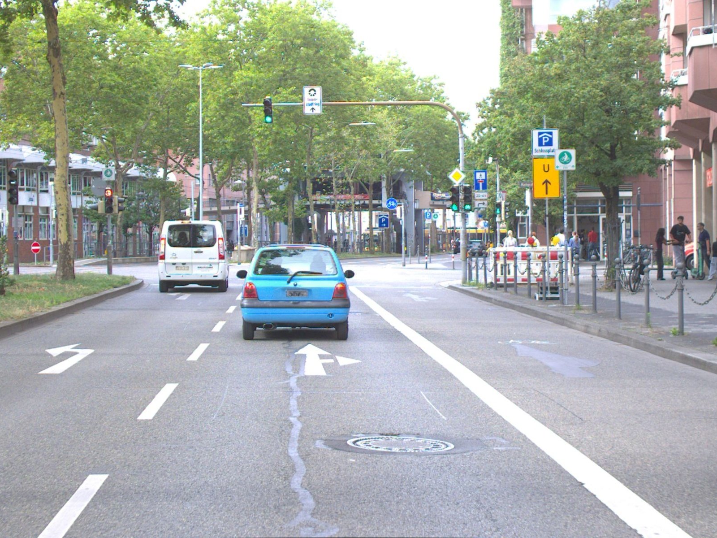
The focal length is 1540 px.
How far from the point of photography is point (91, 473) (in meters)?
9.56

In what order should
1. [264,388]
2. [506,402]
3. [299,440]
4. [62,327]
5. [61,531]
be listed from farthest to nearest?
[62,327]
[264,388]
[506,402]
[299,440]
[61,531]

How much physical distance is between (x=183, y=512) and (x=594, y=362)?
10.7 metres

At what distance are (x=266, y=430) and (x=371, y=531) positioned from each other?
391 cm

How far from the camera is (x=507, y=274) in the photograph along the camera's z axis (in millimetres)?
42591

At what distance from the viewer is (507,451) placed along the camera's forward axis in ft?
35.2

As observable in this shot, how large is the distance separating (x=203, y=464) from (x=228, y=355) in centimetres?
848

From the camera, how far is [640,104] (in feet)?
122

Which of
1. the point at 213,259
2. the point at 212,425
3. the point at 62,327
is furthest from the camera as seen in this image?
the point at 213,259

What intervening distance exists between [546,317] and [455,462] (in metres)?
17.7

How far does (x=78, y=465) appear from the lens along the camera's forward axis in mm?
9932

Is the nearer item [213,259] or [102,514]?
[102,514]

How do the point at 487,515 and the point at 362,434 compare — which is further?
the point at 362,434

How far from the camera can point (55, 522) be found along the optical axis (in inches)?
316

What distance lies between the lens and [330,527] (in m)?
8.01

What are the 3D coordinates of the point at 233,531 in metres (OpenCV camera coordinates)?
(-0.64, 1.33, 7.83)

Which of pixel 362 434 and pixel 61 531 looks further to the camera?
pixel 362 434

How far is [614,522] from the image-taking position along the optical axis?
320 inches

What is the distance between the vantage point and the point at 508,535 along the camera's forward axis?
8002mm

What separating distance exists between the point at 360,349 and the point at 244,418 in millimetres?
7569

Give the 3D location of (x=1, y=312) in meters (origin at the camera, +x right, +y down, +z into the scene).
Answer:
(-5.55, 0.67, 23.86)

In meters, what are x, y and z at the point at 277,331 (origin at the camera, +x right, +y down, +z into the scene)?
(-1.23, 0.93, 23.11)

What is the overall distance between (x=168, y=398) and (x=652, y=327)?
36.2 ft
